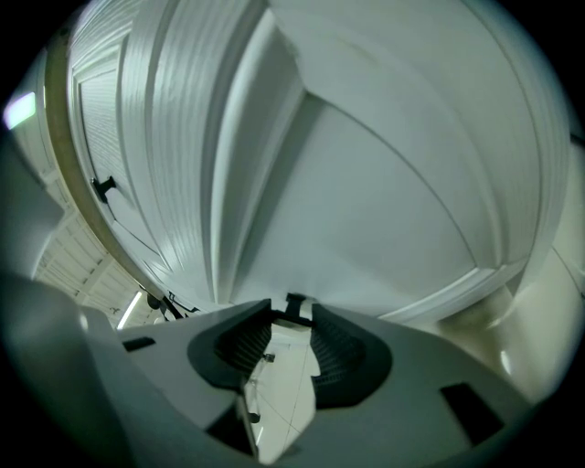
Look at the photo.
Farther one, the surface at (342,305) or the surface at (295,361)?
the surface at (295,361)
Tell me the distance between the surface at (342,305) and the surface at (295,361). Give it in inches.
27.6 inches
